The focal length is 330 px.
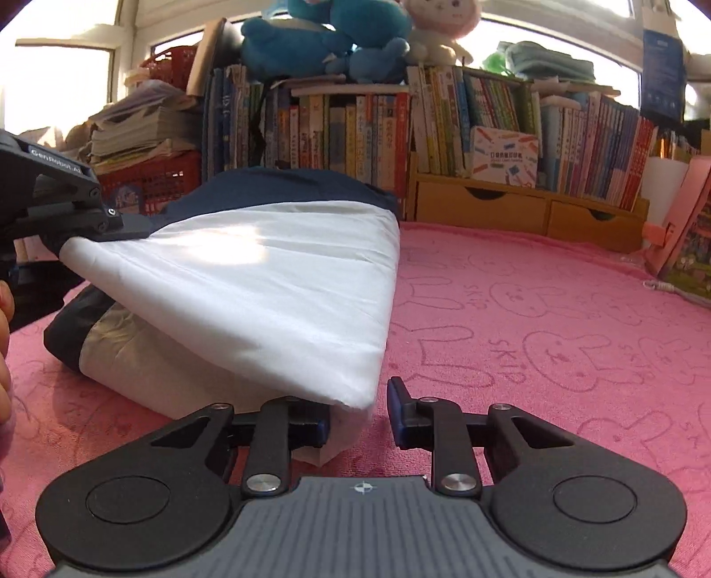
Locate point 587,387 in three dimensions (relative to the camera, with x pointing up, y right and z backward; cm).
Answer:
(-6.3, 15.5, -17.7)

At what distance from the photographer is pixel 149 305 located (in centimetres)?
10.2

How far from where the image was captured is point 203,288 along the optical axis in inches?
4.53

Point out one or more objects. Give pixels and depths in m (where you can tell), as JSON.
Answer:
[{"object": "garment", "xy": [249, 275]}, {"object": "books", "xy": [445, 115], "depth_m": 0.511}, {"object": "pink bed cover", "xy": [556, 320], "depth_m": 0.258}]

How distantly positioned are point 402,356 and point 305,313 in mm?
105

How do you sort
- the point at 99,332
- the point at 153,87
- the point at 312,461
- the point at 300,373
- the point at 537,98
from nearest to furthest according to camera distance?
the point at 300,373 < the point at 312,461 < the point at 99,332 < the point at 153,87 < the point at 537,98

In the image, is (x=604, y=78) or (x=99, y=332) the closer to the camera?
(x=99, y=332)

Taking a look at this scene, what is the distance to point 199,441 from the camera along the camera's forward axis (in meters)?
0.064

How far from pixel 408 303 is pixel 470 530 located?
24.7 centimetres

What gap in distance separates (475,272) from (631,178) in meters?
0.464

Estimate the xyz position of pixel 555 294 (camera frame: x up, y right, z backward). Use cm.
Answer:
(-0.3, 21.2, -31.0)

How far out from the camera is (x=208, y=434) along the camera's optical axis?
68 mm

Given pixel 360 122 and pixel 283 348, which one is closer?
pixel 283 348

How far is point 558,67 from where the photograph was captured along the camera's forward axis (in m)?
0.442

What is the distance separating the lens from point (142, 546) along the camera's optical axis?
0.031 m

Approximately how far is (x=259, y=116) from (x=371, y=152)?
198mm

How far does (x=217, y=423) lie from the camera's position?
75mm

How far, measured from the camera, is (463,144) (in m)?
0.527
